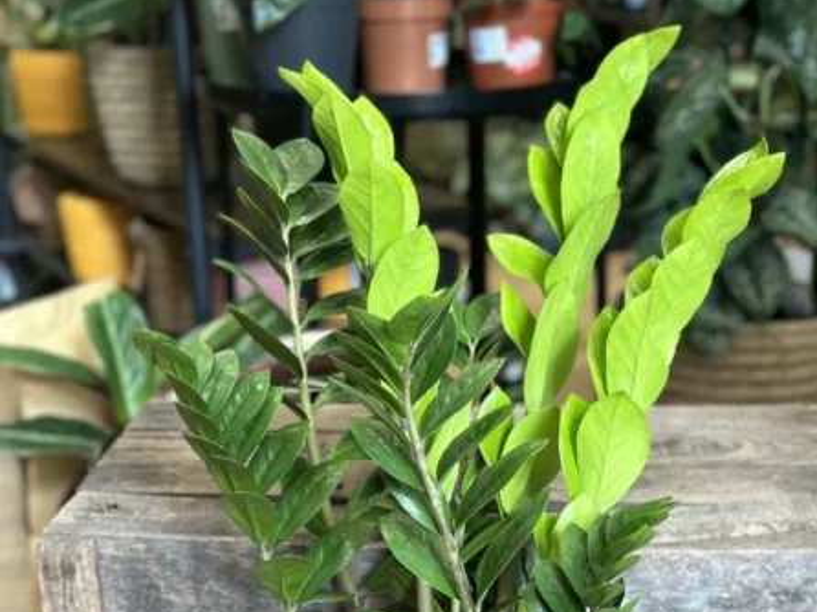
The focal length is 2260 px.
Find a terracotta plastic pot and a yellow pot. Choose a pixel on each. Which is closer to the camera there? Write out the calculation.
Terracotta plastic pot: pixel (405, 44), depth ≈ 237.9 cm
Yellow pot: pixel (50, 92), depth ≈ 332.3 cm
Depths: 237.9 < 332.3
Closer to the camera: terracotta plastic pot
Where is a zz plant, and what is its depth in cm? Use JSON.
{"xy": [460, 506], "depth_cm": 150.4}
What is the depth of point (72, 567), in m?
1.656
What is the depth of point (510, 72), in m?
2.477
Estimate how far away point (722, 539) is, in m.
1.648
